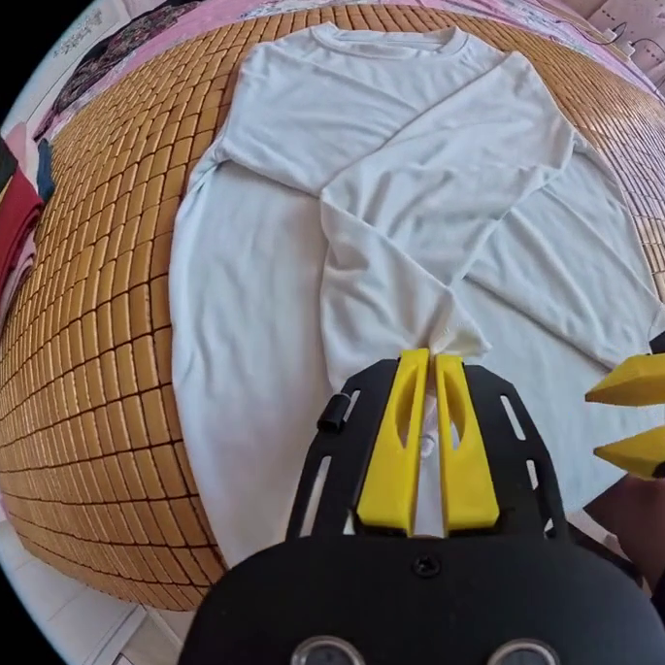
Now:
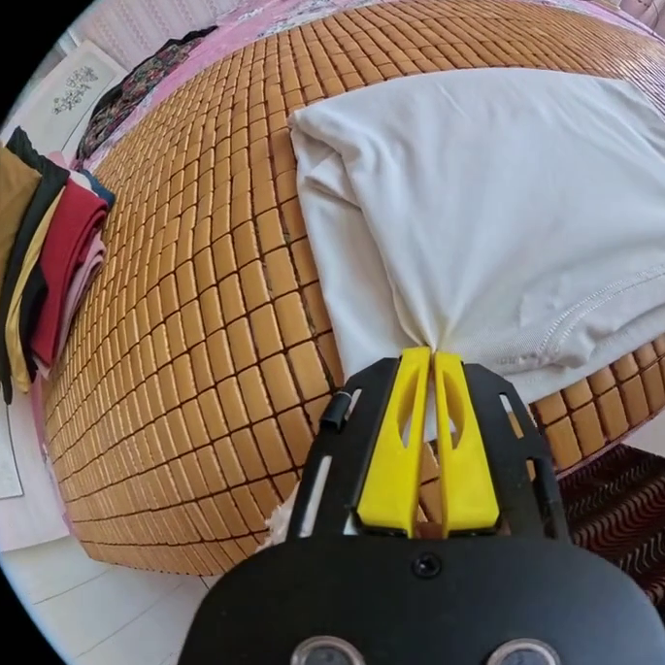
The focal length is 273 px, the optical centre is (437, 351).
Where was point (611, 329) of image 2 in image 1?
hidden
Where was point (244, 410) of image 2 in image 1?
[141, 485]
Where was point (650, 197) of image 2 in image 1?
[592, 303]
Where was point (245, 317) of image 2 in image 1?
[137, 396]
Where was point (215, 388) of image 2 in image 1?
[116, 456]
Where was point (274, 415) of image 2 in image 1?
[166, 497]
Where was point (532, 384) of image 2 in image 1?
hidden
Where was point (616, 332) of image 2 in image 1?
hidden
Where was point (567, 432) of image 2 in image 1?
hidden
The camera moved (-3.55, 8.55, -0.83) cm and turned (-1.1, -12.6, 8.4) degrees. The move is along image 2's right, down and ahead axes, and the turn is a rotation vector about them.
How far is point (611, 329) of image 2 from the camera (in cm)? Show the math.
Same point in image 1: hidden, so can't triangulate
Depth by eye: about 17.6 cm
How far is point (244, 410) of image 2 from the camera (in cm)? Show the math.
Same point in image 1: (141, 485)
Lens distortion: too large to triangulate
Depth by eye: about 16.9 cm
